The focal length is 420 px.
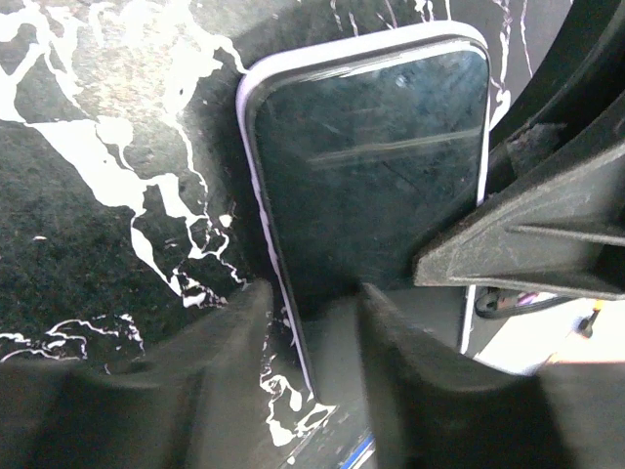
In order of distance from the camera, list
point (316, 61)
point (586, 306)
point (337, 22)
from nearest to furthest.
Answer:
1. point (316, 61)
2. point (337, 22)
3. point (586, 306)

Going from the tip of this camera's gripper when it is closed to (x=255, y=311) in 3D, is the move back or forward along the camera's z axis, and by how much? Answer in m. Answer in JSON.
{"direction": "back", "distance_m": 0.031}

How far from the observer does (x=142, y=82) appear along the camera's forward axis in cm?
10.3

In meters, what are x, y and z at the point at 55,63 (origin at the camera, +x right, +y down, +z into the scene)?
(-0.054, -0.036, 0.089)

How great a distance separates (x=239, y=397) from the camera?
0.310 ft

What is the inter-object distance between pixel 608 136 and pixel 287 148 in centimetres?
9.8

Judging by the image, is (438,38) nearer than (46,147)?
No

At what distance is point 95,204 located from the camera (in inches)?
4.17

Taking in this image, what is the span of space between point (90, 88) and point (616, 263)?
0.176 metres

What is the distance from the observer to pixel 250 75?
11.4 centimetres

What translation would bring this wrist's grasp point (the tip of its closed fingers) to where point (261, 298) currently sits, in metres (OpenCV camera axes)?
(-0.015, 0.001, -0.018)

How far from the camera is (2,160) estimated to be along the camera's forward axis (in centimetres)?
9.0

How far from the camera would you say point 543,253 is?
0.493 ft

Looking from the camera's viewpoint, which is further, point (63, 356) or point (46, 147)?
point (63, 356)

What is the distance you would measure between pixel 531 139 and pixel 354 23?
79 millimetres

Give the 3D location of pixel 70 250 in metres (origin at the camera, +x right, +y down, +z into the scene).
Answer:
(-0.061, 0.004, 0.106)

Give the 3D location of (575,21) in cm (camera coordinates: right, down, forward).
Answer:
(9.7, -7.8, 15.3)

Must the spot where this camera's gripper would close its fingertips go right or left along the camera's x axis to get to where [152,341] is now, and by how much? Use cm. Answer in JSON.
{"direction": "left", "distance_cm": 5.0}

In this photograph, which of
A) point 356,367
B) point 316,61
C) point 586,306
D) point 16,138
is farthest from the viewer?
point 586,306

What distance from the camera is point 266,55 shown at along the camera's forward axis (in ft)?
0.401

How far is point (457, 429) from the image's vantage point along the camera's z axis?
0.051 meters

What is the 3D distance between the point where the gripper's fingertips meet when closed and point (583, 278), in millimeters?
102

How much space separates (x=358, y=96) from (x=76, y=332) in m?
0.100

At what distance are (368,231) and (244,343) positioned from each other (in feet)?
0.195

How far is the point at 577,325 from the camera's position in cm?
71.9

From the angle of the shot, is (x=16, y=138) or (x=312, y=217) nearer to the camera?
(x=16, y=138)
